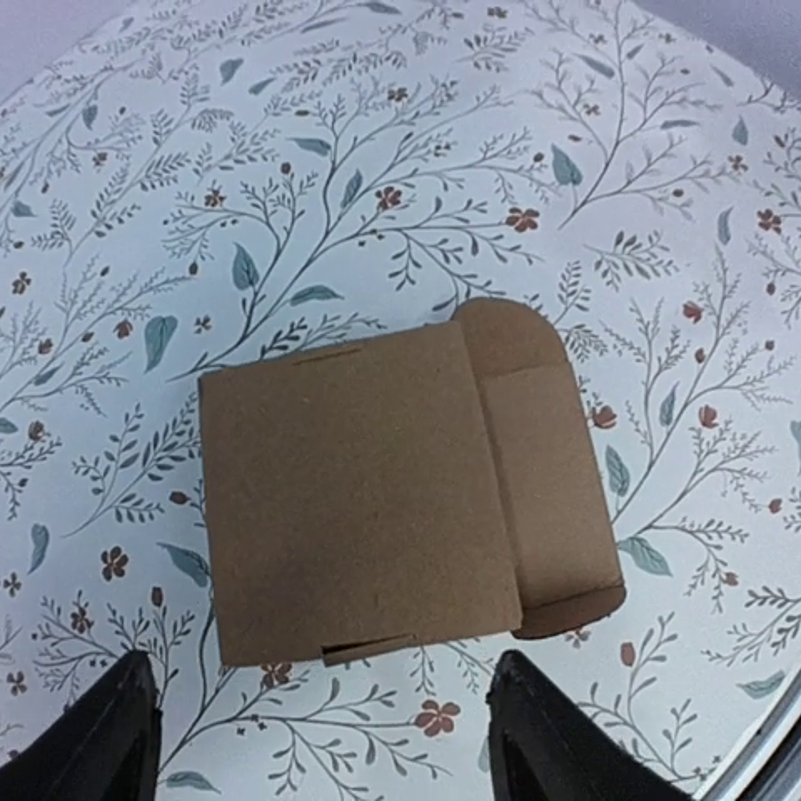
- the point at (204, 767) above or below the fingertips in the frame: below
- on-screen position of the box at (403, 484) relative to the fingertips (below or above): above
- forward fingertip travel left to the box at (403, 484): 0.09 metres
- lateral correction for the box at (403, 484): right
